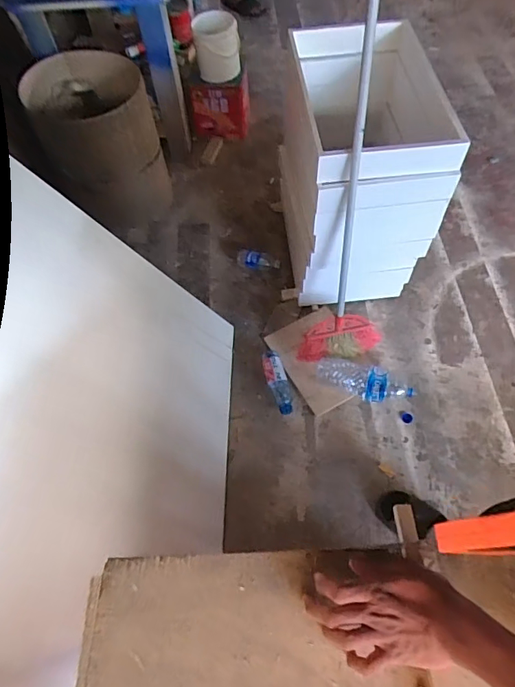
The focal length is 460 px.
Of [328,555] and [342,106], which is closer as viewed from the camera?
[328,555]

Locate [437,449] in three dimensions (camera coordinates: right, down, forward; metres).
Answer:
(0.534, 0.314, 1.363)

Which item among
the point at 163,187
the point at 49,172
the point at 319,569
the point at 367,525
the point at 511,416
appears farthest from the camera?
the point at 163,187

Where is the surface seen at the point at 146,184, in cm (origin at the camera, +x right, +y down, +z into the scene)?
(-39.7, -56.9, 164.9)

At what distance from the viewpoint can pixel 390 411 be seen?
1.428 m

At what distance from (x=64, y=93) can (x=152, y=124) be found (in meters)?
0.315

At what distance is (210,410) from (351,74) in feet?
3.665

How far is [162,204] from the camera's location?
1.740 metres

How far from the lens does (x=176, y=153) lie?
6.283 ft

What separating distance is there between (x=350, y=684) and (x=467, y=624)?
0.144 metres

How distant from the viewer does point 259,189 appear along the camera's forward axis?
1953mm

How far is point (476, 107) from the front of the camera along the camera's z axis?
2.095 m

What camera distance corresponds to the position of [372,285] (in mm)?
1538

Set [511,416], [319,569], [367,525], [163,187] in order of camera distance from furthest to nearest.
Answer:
[163,187] → [511,416] → [367,525] → [319,569]

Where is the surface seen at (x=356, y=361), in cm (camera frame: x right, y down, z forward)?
(31.7, 5.8, 148.0)

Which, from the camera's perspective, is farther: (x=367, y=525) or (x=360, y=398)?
(x=360, y=398)

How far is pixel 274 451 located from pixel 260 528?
8.73 inches

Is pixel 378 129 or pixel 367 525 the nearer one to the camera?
pixel 367 525

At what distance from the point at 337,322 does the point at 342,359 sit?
0.122m

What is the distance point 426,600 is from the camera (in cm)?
46.9

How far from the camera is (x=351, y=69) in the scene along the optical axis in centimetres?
140.4

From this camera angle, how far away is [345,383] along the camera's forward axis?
1443mm

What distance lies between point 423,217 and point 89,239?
34.59 inches
